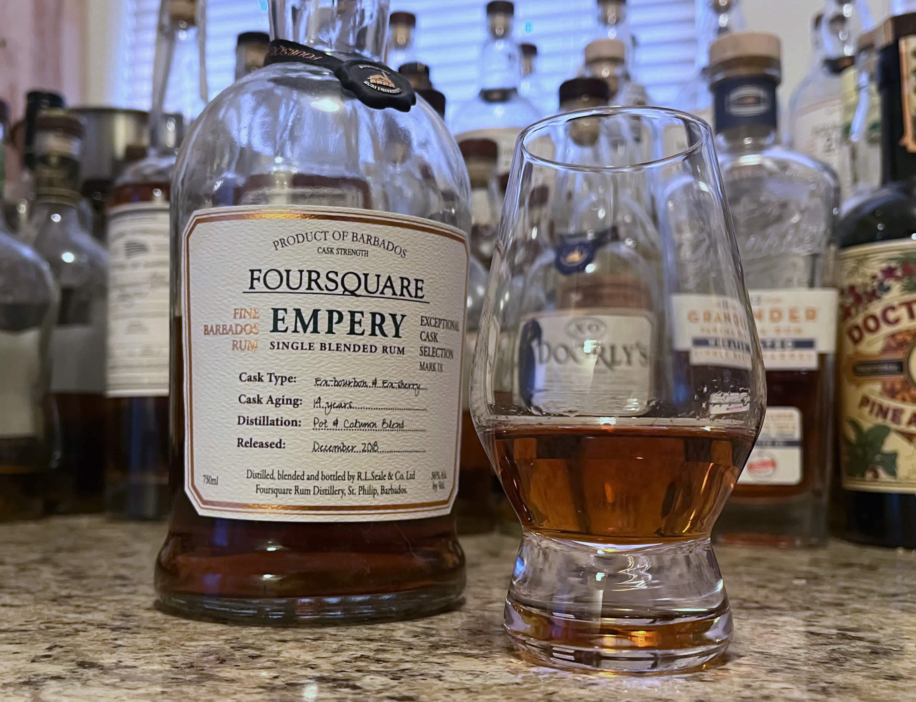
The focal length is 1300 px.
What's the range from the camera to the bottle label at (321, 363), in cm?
~37.1 centimetres

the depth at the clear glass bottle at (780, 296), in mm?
~550 millimetres

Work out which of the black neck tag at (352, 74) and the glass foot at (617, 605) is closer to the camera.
the glass foot

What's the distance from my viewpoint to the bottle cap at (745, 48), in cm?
~55.8 centimetres

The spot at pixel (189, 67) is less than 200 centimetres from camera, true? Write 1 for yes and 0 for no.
1

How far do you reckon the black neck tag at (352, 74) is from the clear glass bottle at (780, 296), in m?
~0.235 metres

